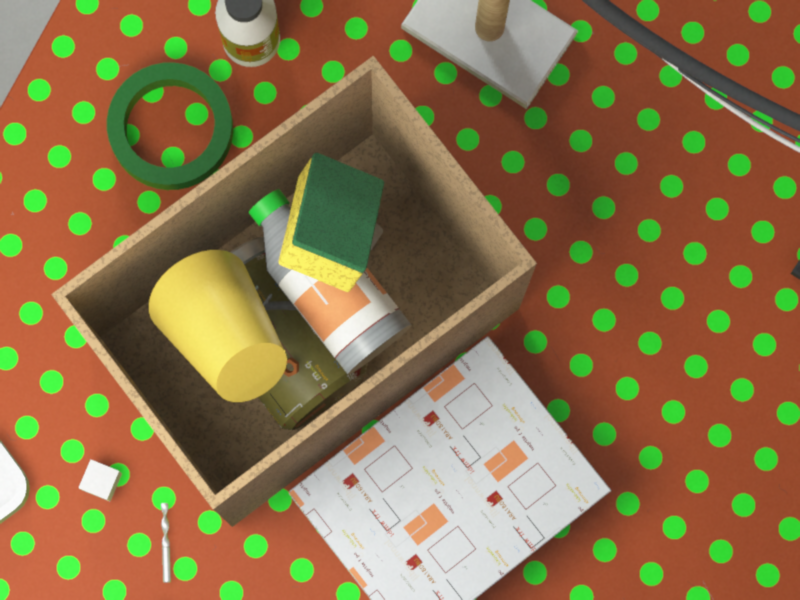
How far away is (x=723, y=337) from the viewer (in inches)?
75.85

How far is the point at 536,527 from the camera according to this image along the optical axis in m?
1.840

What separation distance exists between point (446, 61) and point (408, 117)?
0.240 metres

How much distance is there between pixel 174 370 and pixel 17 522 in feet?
0.588

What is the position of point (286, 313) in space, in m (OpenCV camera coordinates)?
(-0.091, 0.011, 1.838)

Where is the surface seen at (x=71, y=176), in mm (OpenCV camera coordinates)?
(-277, -104, 1944)

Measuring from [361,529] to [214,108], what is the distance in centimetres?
37.7

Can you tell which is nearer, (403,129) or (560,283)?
(403,129)

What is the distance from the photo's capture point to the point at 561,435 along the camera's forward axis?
6.074 feet

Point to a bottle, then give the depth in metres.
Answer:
(328, 306), 1.750 metres

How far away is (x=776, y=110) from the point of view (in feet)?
5.538

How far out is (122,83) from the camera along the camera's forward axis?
1.932 meters

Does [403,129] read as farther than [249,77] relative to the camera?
No

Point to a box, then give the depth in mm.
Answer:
(450,486), 1844 mm

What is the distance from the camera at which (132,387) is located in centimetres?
169.5

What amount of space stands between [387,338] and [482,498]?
0.587 feet

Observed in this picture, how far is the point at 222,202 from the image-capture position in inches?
70.39

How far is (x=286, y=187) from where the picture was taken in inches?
74.81
